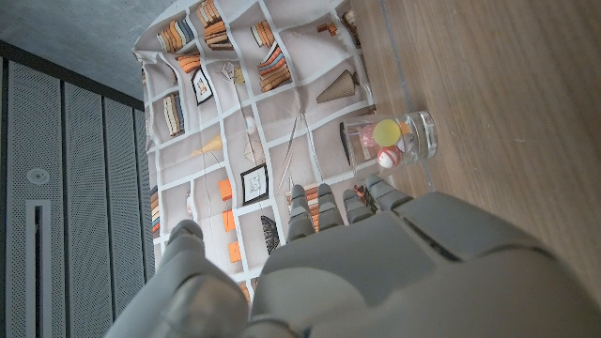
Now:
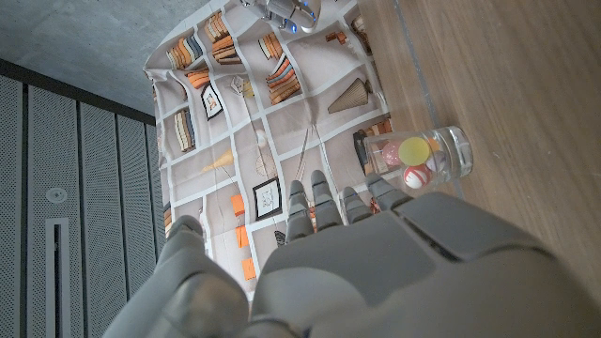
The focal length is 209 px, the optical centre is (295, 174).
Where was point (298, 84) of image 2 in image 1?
[288, 72]
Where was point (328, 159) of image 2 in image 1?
[315, 147]
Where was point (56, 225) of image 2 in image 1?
[37, 208]
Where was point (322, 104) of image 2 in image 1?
[311, 94]
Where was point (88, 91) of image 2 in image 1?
[74, 71]
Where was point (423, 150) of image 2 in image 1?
[395, 132]
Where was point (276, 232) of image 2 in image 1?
[262, 217]
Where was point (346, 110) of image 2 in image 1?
[334, 100]
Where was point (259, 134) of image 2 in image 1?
[249, 121]
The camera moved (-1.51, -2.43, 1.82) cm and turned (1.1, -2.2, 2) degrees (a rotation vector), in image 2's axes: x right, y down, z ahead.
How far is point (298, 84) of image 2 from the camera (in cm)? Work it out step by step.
In image 1: (288, 72)
Lens distortion: small, but non-square pixels can throw off triangulation
Depth: about 68.6 cm
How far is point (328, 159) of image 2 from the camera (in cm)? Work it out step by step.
In image 1: (315, 147)
Lens distortion: small
Without the rotation = (315, 147) rotated by (-1.1, 2.2, -2) degrees = (322, 150)
Disparity in y = 150 - 159 = -9 px, too small to triangulate
Depth: about 61.6 cm
